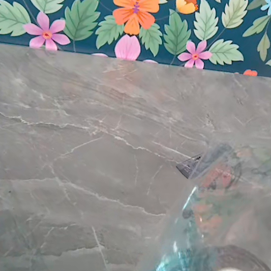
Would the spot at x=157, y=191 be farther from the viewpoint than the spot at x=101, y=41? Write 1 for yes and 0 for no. 0
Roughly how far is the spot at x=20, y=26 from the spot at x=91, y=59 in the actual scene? around 10.6 centimeters
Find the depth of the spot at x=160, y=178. around 40.6 centimeters
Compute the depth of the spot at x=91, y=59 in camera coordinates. around 54.4 centimeters
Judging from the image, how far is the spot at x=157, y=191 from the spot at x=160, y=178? around 1.9 centimeters
